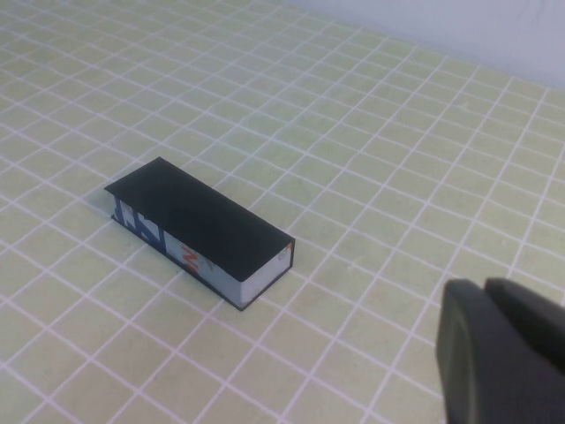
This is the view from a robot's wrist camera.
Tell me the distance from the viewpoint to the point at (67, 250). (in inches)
19.7 inches.
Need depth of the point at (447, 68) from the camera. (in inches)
32.0 inches.
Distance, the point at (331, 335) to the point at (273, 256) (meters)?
0.080 meters.
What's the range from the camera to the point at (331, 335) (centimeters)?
44.0 centimeters.
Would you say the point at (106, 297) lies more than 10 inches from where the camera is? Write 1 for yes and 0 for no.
1
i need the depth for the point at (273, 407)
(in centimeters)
39.2 centimeters.
